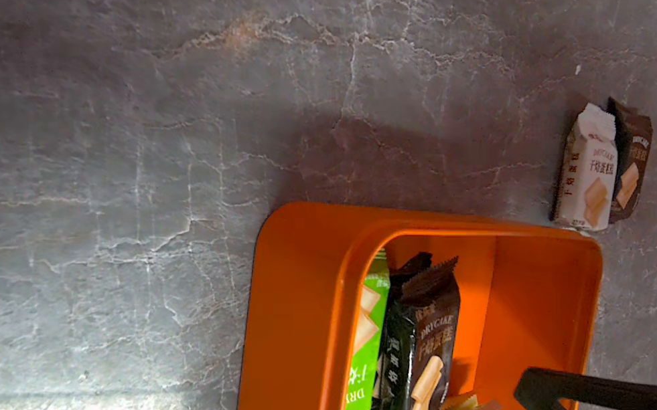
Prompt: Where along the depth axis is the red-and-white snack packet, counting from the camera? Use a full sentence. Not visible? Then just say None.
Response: None

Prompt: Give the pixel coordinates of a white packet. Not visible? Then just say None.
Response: <590, 169>

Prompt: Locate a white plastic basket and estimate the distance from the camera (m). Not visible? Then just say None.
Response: None

